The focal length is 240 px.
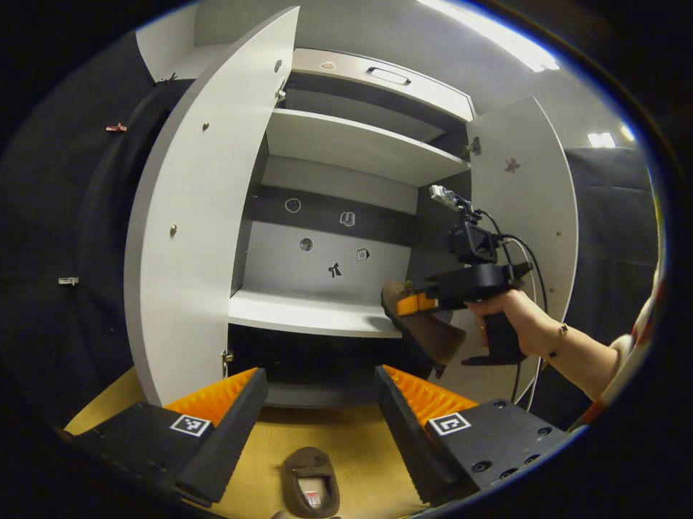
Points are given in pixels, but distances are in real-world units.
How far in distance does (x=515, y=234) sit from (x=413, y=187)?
1.499ft

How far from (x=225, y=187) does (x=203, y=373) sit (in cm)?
27.2

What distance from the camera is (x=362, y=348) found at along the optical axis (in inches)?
27.51

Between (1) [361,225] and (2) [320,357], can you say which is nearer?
(2) [320,357]

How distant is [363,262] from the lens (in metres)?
0.703

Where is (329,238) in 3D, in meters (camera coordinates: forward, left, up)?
(0.674, 0.049, 0.069)

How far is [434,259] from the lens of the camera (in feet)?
1.960

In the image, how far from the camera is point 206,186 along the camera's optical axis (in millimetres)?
178

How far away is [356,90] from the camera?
438mm

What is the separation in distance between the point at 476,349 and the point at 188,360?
457 millimetres

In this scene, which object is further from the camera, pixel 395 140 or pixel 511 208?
pixel 395 140

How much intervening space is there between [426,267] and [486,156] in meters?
0.378

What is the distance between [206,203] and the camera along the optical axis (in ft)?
0.615

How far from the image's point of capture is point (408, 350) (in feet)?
1.925

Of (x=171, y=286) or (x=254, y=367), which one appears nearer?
(x=171, y=286)

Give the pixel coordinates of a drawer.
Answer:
[385, 76]

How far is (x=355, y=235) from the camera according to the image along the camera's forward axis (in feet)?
2.266

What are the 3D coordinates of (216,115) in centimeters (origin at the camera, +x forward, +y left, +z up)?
(14.0, 10.8, 14.6)
